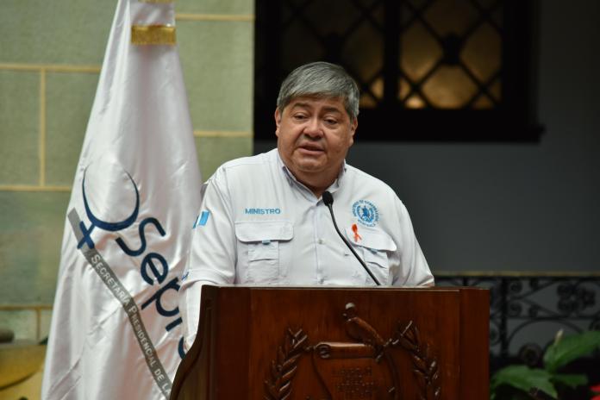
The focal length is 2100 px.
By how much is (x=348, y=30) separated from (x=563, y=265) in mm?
2484

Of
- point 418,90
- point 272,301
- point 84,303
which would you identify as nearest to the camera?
point 272,301

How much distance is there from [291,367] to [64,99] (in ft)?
14.3

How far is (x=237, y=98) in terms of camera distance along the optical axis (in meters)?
9.79

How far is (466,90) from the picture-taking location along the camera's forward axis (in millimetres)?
15906

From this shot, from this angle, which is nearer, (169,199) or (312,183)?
(312,183)

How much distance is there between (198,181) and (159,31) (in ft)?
2.13

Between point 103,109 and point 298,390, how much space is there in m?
3.44

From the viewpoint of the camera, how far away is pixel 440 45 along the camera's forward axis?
51.8 feet

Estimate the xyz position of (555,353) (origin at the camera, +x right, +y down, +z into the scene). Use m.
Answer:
(1.40, 0.84, 11.55)

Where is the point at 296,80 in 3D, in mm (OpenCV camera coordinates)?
(-10, -389, 6848)

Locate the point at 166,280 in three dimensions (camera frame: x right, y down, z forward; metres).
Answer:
(-0.55, 0.33, 8.72)

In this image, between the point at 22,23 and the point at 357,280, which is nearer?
the point at 357,280

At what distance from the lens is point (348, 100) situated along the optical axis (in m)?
6.97

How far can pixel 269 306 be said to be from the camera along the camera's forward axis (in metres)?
5.49

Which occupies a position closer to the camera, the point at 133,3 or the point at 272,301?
the point at 272,301

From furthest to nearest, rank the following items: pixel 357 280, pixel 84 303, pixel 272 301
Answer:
pixel 84 303 → pixel 357 280 → pixel 272 301

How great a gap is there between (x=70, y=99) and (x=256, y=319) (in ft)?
14.3

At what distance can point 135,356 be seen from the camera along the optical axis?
8602 millimetres

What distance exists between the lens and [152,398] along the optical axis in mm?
8610

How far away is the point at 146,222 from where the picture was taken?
28.6 feet

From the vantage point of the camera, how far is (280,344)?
5493mm

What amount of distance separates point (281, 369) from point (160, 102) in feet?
11.5
